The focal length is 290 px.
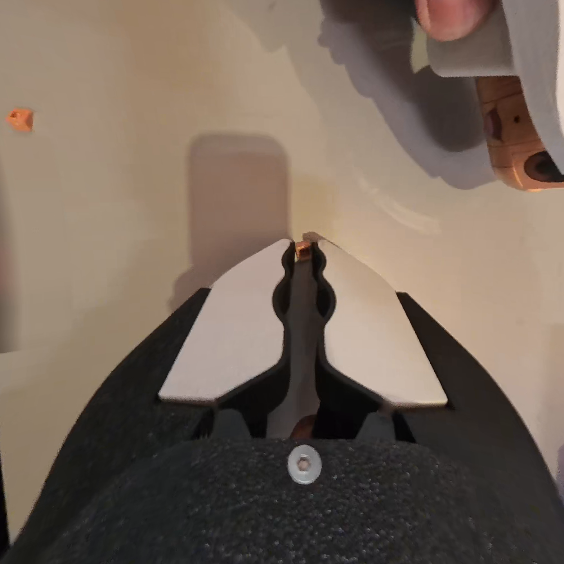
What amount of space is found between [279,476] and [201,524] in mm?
13

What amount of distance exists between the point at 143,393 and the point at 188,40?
0.520ft

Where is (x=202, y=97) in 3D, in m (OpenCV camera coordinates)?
(-0.038, -0.092, 0.140)

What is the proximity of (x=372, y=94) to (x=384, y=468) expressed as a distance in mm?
157

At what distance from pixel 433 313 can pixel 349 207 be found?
7.1cm

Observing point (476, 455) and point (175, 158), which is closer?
point (476, 455)

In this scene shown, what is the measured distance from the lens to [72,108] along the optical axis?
5.59 inches

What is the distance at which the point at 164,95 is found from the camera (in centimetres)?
14.0

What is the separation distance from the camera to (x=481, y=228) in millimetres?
143

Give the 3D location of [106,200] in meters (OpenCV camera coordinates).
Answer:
(-0.084, -0.041, 0.147)

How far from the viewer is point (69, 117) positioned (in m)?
0.142

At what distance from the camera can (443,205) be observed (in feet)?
0.468

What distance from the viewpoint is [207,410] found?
6.6 cm

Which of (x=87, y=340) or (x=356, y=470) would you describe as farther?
(x=87, y=340)

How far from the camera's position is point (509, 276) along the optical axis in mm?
146

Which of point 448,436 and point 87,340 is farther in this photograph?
point 87,340

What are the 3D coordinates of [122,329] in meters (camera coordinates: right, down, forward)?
(-0.078, 0.022, 0.153)

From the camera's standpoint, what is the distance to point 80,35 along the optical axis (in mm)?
138

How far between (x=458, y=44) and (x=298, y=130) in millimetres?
75

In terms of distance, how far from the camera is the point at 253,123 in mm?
141
